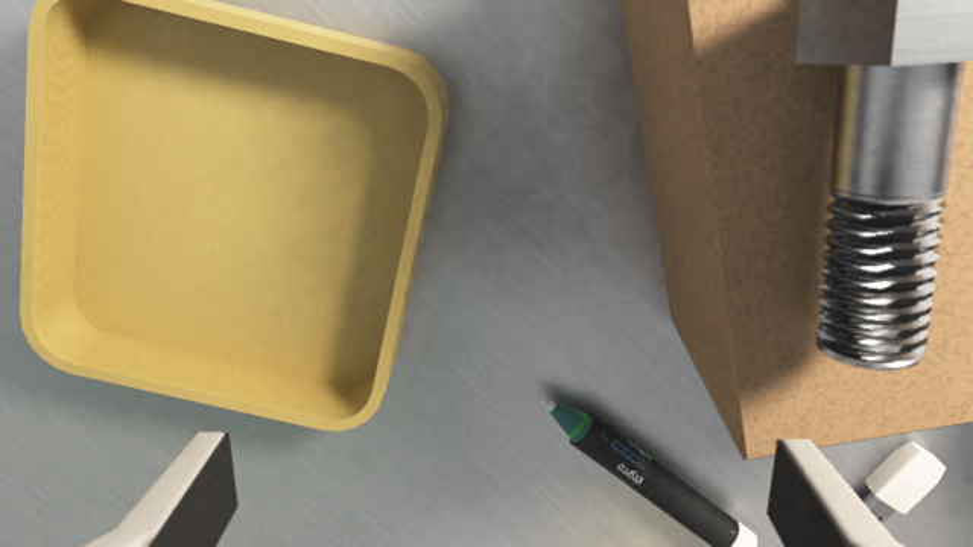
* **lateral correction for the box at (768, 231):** Right
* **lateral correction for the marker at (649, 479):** Right
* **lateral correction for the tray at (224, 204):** Left
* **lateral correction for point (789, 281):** Right
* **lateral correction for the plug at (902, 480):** Right
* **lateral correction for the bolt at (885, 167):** Right
